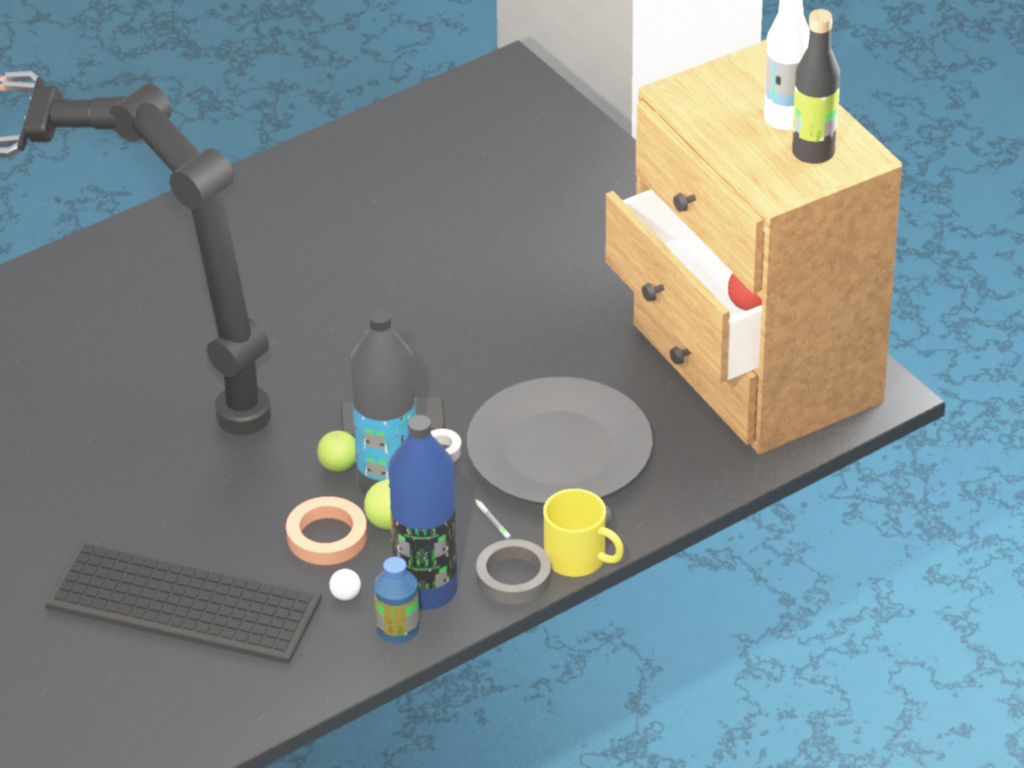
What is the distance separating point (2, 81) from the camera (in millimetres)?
5420

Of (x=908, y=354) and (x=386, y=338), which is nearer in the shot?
(x=386, y=338)

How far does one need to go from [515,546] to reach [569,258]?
65.2 cm

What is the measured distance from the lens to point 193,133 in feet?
23.290

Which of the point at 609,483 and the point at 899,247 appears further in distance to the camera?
the point at 899,247

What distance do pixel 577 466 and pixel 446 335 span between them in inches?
13.69

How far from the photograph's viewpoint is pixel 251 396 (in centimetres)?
533.3

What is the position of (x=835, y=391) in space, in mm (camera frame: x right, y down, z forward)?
(465, 11, 5322)

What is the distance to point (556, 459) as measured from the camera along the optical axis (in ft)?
17.412

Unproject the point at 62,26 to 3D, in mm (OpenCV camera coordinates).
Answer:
(-894, -711, 7357)

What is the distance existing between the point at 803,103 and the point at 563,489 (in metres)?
0.658

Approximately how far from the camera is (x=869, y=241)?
5160 millimetres

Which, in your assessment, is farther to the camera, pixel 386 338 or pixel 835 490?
pixel 835 490

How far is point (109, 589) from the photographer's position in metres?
5.107

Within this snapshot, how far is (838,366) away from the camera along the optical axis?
5.291 m

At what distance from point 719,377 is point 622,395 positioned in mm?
230

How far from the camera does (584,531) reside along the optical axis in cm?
508.2
